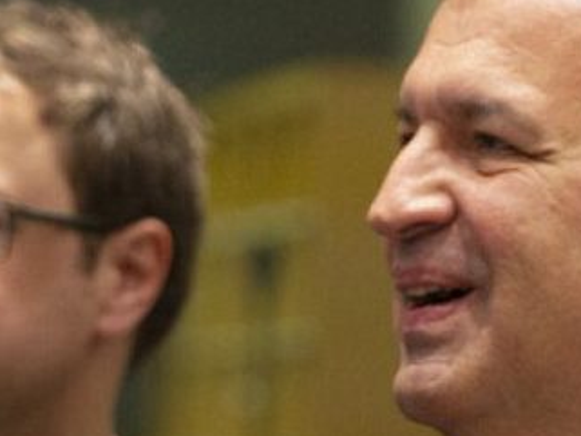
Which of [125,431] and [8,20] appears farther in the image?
[125,431]

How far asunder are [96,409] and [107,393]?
8 centimetres

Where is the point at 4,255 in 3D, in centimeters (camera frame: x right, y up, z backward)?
(-36, -5, -726)

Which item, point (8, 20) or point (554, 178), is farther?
point (8, 20)

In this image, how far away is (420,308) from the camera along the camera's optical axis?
215 inches

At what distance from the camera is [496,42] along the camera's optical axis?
553 centimetres

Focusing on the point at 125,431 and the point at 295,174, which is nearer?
the point at 295,174

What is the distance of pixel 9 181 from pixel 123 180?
25 centimetres

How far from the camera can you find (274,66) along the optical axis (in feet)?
58.4

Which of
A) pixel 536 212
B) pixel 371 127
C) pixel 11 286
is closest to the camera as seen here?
pixel 536 212

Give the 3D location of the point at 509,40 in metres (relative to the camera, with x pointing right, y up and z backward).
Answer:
(0.21, 0.17, -5.51)

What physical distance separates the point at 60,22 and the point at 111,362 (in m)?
0.51

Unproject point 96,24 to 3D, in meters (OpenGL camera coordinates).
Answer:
(-0.26, 0.27, -7.82)

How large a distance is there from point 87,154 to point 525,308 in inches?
85.7

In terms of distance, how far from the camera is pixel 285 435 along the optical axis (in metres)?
13.7

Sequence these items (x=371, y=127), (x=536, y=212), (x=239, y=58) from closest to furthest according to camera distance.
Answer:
(x=536, y=212) < (x=371, y=127) < (x=239, y=58)

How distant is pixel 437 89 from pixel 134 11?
38.7ft

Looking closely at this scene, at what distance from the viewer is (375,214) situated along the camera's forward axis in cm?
555

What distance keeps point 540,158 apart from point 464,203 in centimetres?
8

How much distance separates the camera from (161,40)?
17.7 metres

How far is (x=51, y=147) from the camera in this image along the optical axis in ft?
24.5

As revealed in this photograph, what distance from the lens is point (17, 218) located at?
7.31 metres

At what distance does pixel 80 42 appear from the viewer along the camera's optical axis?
7.69 metres
